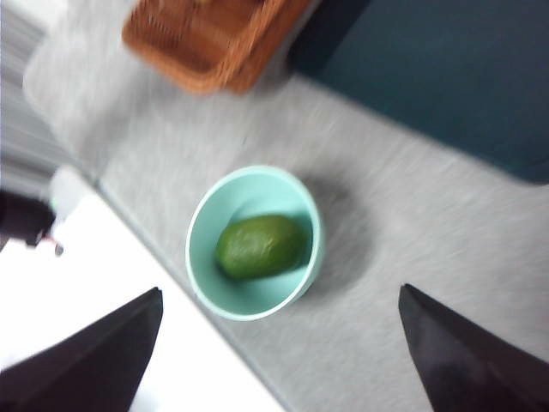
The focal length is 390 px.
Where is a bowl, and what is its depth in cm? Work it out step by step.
Location: (254, 190)
Edges: (188, 274), (317, 210)
Span in the image = √((317 − 188)² + (274 − 210)²) = 144 px
Real span ≈ 11.8 cm
Distance from the camera = focal length × real span ÷ span in the image = 390 × 11.8 ÷ 144 = 32.0 cm
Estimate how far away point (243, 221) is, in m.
0.319
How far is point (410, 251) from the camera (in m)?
0.296
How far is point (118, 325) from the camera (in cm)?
9.5
